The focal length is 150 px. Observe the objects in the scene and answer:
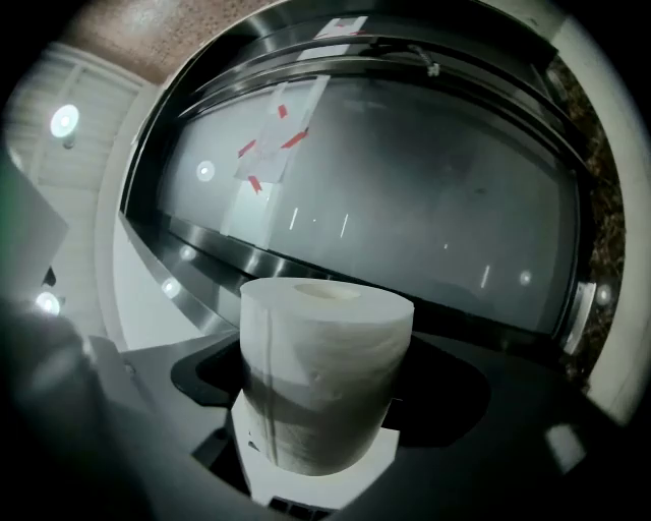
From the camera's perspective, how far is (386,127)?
35.7cm

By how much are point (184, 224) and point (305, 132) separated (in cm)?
71.1

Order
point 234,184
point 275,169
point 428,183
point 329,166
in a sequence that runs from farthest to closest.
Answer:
point 234,184, point 275,169, point 329,166, point 428,183

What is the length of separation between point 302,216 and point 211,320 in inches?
13.66

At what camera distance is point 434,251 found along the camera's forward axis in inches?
13.56

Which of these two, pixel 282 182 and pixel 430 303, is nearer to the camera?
pixel 430 303

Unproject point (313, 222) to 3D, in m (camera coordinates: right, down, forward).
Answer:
(-0.033, -0.105, 0.430)

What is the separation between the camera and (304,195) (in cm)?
43.5

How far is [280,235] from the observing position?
46.2cm

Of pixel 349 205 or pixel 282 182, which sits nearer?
pixel 349 205

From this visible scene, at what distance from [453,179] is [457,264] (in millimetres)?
227

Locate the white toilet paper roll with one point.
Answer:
(327, 377)

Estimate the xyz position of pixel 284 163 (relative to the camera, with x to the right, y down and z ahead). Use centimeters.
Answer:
(-13.6, -31.7, 45.2)

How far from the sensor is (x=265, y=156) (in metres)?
0.474

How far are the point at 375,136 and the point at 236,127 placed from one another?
2.084 feet

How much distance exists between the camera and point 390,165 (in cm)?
36.2

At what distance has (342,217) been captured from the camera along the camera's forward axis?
0.406 metres

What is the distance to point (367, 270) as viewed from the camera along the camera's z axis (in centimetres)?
39.6
